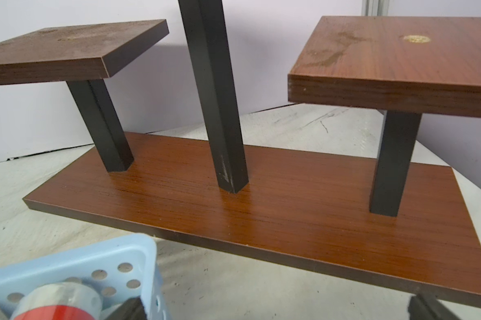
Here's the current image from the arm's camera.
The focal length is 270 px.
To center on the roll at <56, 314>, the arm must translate left.
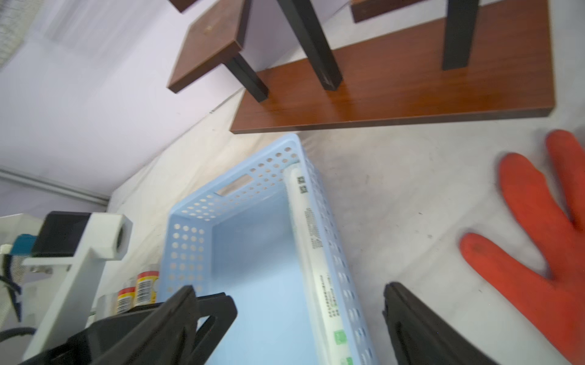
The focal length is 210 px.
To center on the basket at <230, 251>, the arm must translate left.
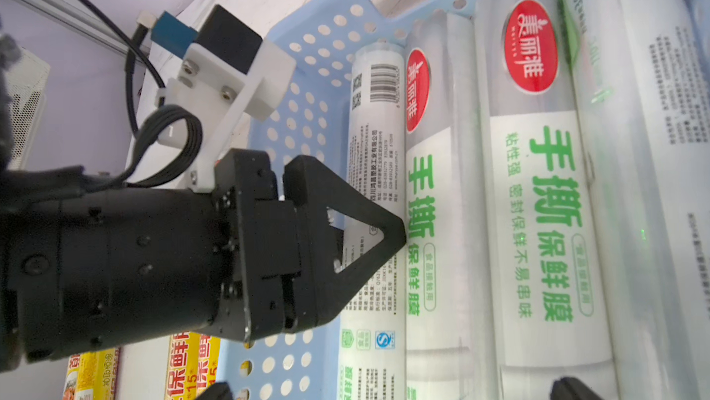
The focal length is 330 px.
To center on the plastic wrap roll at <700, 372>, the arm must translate right.
